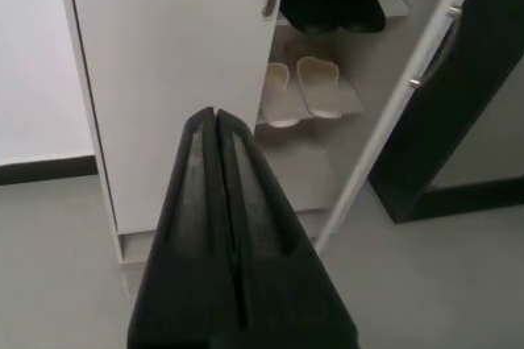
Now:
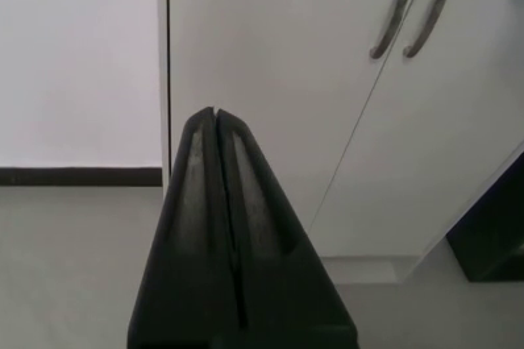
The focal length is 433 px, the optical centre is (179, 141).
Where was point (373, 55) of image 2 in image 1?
[264, 14]
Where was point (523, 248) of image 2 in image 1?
[432, 185]
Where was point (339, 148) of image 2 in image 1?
[252, 106]
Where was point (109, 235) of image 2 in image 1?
[58, 225]
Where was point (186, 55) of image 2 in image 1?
[94, 28]
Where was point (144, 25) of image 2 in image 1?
[64, 13]
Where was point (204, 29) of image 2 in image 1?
[107, 1]
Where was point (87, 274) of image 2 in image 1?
[39, 265]
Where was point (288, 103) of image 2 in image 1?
[198, 66]
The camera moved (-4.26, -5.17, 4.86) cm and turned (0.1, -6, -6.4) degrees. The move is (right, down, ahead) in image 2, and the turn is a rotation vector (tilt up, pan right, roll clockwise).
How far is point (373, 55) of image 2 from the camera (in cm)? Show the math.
In image 1: (264, 14)
Lens distortion: small
Without the rotation = (264, 14) rotated by (-0.1, 6, 6.4) degrees = (326, 24)
Disparity in x = 326 - 373 = -47 px
Pixels from centre = 326 - 179 = 147 px
Depth = (focal length · move right - pixels from centre · move ahead) / disparity = (433 · (-4.26) - 147 · 4.86) / (-47) = (-1844.58 - 714.42) / (-47) = -2559 / (-47) = 54.4 cm
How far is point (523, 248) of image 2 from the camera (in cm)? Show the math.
In image 1: (432, 185)
Lens distortion: too large to triangulate
Estimated depth ≈ 96.8 cm
